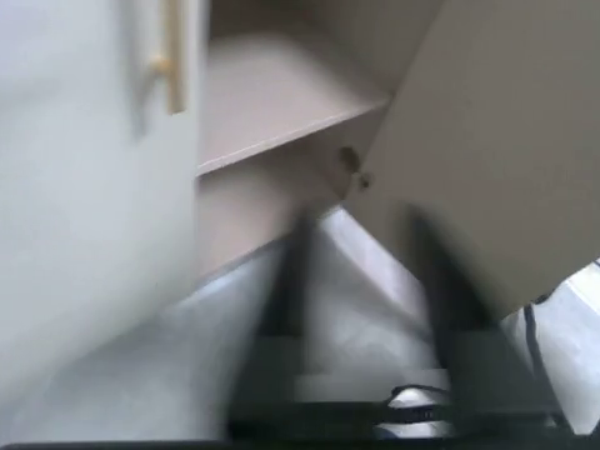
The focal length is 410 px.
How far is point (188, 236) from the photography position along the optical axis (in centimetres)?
55.3

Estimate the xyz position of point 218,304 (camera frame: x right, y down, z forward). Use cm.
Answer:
(-16.5, 16.1, 83.7)

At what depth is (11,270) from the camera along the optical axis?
0.379 m

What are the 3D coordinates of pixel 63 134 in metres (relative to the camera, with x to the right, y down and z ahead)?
(-0.174, -0.066, 0.312)

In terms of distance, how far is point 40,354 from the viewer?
1.736ft

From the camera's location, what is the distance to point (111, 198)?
0.399m

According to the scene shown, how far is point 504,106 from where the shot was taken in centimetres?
52.9

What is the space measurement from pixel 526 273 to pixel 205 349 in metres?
0.591

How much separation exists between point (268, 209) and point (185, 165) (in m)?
0.364

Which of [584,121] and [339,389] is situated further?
[339,389]

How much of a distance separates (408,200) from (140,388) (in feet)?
1.892

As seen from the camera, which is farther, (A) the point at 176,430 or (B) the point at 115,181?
(A) the point at 176,430

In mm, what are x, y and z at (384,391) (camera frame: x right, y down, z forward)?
(174, 345, 823)

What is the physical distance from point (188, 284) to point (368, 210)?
381mm

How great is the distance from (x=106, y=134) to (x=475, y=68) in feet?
1.473

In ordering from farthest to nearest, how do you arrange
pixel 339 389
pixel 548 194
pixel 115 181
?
pixel 339 389 → pixel 548 194 → pixel 115 181

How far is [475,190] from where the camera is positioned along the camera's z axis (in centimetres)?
63.1

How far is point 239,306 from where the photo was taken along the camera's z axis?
84.8cm

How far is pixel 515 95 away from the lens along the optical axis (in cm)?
51.1

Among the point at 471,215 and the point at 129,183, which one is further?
the point at 471,215

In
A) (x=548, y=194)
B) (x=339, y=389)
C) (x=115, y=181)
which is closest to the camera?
(x=115, y=181)

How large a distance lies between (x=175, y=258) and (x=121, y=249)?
0.347ft

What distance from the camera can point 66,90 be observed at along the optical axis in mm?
287
